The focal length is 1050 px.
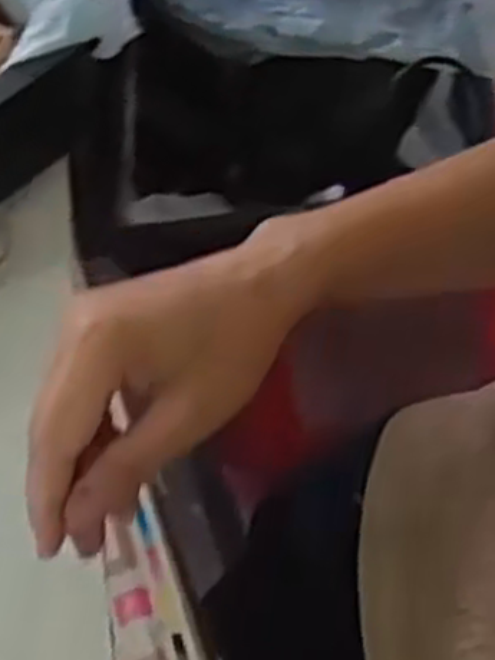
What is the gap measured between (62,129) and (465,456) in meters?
0.480

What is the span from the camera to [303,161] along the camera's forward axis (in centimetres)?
75.0

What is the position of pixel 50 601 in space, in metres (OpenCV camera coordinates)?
(-0.088, 0.123, 0.504)

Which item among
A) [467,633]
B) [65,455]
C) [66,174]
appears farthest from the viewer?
[66,174]

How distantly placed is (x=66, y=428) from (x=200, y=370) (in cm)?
5.1

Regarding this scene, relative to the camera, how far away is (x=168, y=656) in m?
0.483

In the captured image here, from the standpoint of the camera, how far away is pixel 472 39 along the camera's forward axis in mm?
731

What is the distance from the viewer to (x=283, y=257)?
0.407 m

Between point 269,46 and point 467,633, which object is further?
point 269,46

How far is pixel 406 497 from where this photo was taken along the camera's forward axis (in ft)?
1.763

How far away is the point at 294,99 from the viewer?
80.9 cm

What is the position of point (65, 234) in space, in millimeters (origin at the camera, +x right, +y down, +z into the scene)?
(-98, -52, 577)

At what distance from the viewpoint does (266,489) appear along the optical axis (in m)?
0.597

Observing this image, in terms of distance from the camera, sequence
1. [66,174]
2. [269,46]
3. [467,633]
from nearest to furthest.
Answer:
[467,633] < [66,174] < [269,46]

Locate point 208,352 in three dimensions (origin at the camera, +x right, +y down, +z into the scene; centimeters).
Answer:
(-1.4, 0.8, 39.7)

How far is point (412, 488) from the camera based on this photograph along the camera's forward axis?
535mm

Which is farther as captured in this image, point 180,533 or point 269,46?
point 269,46

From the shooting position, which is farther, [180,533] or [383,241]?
[180,533]

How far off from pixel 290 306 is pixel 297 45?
39.9 cm

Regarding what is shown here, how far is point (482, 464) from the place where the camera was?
49.9 centimetres

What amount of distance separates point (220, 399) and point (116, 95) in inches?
19.45

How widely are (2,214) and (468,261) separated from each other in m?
0.275

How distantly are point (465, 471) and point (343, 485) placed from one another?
109 mm
